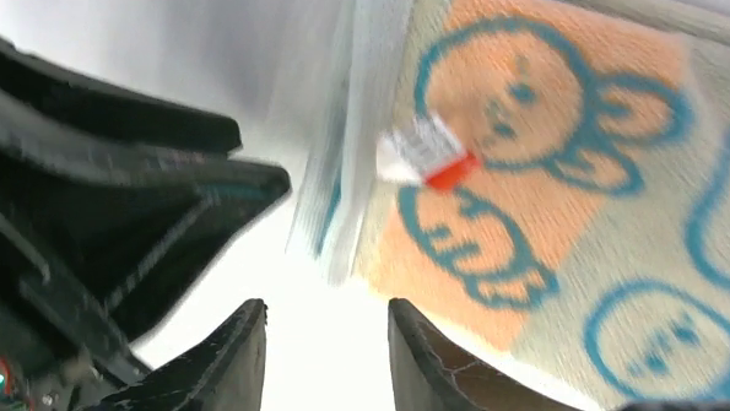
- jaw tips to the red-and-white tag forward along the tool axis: 59 mm
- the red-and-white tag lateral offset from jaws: right: 35 mm
